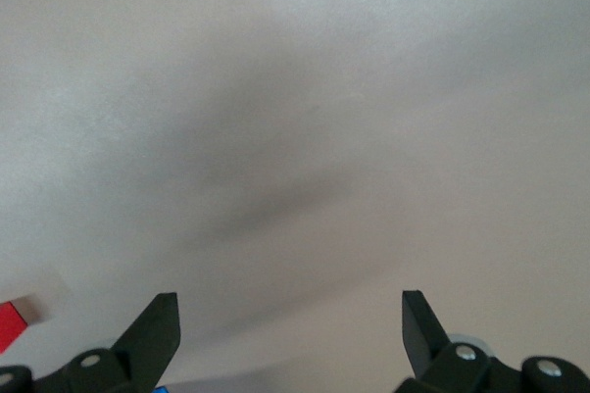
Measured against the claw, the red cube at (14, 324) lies left.
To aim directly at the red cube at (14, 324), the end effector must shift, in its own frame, down.
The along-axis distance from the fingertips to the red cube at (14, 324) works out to 204 mm.
